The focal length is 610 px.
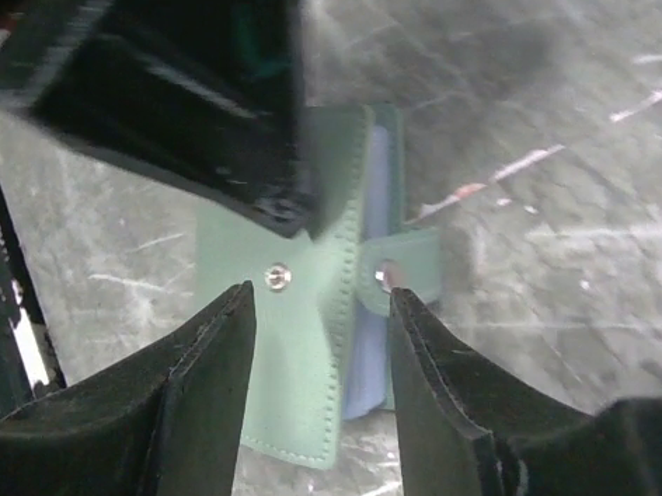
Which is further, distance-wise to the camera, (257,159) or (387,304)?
(387,304)

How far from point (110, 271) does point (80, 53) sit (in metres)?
0.157

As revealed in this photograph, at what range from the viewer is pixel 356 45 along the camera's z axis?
217 millimetres

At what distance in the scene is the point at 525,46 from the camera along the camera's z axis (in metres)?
0.196

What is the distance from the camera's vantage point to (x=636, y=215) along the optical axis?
18.4cm

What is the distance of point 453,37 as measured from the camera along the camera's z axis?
0.672 ft

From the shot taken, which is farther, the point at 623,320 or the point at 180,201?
the point at 180,201

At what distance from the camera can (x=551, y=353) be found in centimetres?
19.3

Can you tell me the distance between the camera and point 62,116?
11.8cm

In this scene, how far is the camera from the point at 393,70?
212 mm

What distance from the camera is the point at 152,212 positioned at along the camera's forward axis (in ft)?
0.810

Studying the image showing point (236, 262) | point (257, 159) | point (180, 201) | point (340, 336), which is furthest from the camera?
point (180, 201)

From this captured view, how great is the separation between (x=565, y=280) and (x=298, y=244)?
85mm

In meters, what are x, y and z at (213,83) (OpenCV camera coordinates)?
(-0.025, -0.035, 0.129)

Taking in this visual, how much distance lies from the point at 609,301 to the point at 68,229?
0.703ft

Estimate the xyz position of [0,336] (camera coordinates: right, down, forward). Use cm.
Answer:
(-14.7, 4.0, 27.4)

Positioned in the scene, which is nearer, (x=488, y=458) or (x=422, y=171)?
(x=488, y=458)

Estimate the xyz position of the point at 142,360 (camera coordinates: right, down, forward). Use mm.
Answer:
(-30, 18, 98)

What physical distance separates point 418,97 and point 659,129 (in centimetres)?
7.7

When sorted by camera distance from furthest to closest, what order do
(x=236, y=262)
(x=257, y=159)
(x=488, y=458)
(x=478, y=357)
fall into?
(x=236, y=262), (x=257, y=159), (x=478, y=357), (x=488, y=458)

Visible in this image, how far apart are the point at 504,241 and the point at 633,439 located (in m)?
0.172

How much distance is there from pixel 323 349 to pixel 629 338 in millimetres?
94

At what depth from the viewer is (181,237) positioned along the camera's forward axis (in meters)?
0.242
